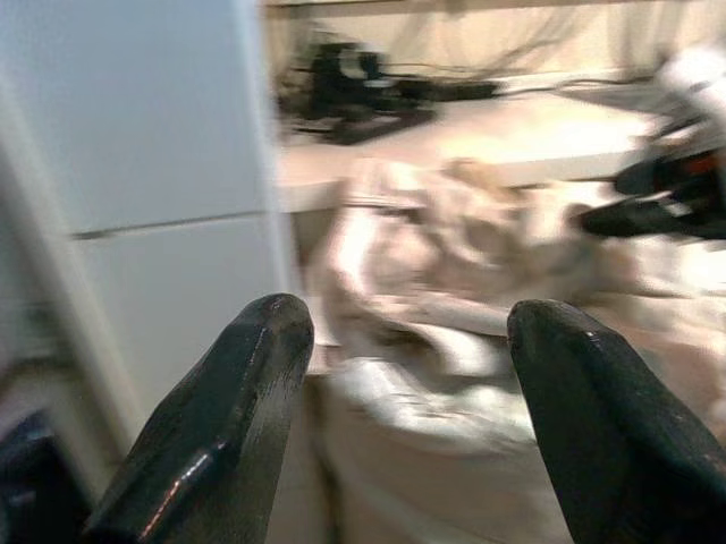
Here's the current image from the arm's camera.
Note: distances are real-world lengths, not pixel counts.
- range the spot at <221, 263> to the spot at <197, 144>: 8.1 cm
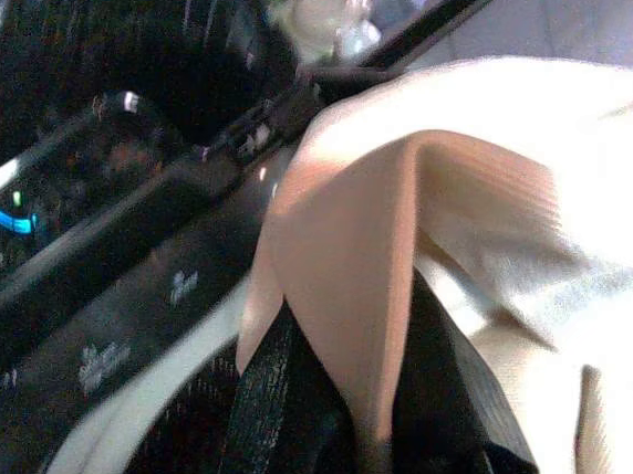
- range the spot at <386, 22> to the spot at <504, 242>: 80.9 cm
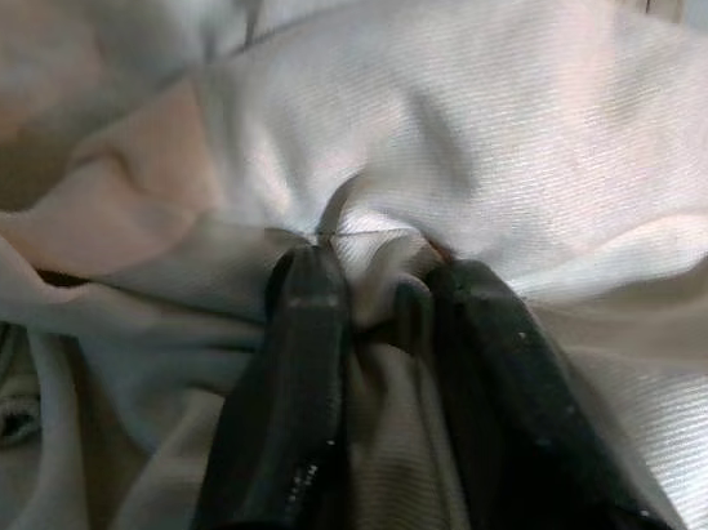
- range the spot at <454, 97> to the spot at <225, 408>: 5.6 cm
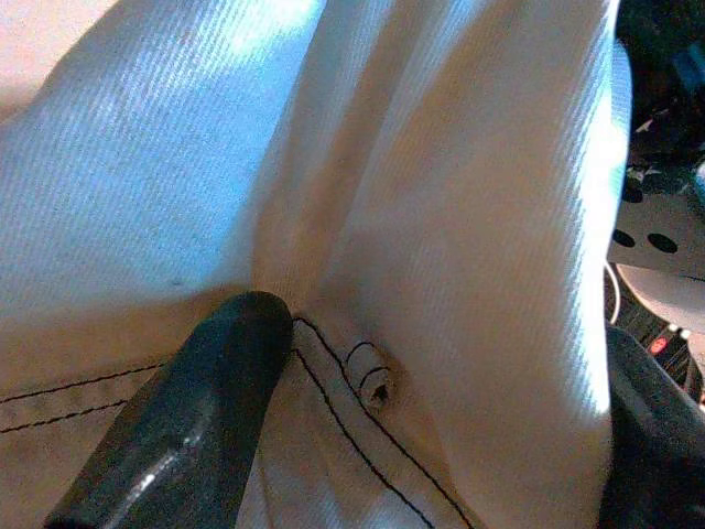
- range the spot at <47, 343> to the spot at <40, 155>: 4.0 cm
